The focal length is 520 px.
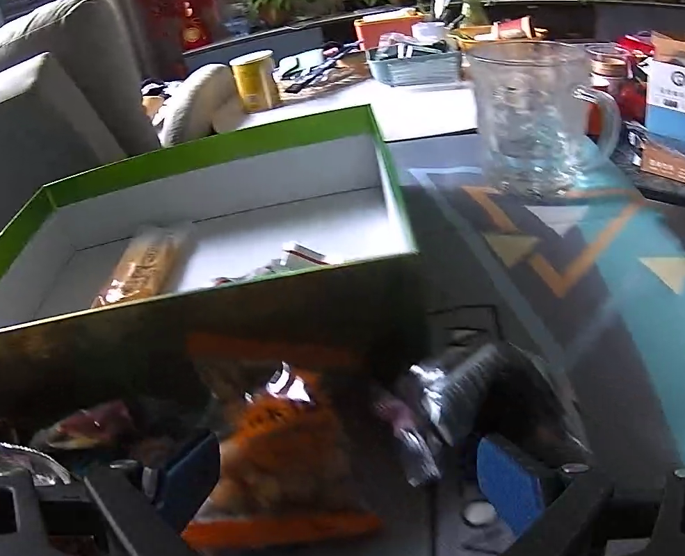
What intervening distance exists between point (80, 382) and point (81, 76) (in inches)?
22.73

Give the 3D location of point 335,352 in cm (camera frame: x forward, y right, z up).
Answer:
(21.4, -0.3, -3.1)

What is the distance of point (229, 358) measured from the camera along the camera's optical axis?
0.667 feet

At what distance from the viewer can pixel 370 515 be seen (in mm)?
173

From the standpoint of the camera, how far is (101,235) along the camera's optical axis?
1.341 feet

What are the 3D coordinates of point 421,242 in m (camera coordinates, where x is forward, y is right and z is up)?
(0.326, 0.050, 0.023)

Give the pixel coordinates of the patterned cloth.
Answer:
[657,285]

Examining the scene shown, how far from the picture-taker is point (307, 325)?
0.210 metres

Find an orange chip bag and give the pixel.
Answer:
(285, 465)

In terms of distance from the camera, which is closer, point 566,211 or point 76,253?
point 566,211

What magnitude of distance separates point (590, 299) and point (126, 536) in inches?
9.96

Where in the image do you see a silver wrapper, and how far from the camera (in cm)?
(455, 396), 16.7 cm

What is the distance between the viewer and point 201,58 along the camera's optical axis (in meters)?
2.337

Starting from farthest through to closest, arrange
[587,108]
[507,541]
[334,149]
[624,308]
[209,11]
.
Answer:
[209,11] → [334,149] → [587,108] → [624,308] → [507,541]

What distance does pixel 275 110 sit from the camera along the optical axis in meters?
1.005

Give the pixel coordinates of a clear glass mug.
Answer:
[535, 132]

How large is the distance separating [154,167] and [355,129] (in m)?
0.157

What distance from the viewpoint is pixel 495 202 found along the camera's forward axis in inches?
13.83

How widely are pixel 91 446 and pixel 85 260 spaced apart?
26.1 centimetres

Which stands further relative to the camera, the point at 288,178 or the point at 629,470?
the point at 288,178

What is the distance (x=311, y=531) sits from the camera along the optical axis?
0.542ft
